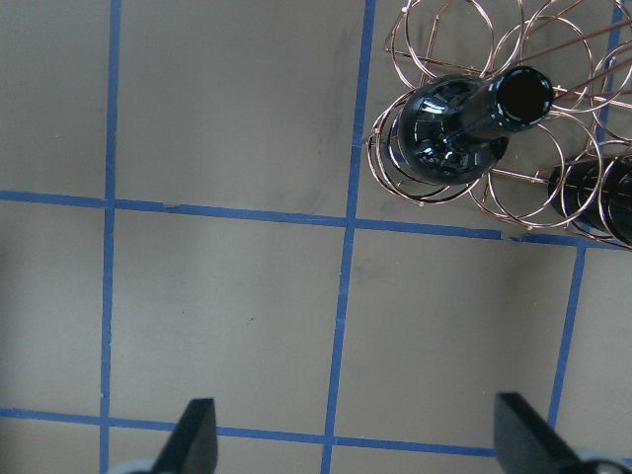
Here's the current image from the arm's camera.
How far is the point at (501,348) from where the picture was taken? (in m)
About 0.480 m.

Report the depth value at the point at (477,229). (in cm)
About 46.2 cm.

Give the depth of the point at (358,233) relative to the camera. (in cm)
About 46.4 cm.

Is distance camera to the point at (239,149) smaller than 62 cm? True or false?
True.

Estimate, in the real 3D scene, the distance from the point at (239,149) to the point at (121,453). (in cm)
About 35.8 cm.

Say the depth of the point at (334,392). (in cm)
About 48.9 cm.

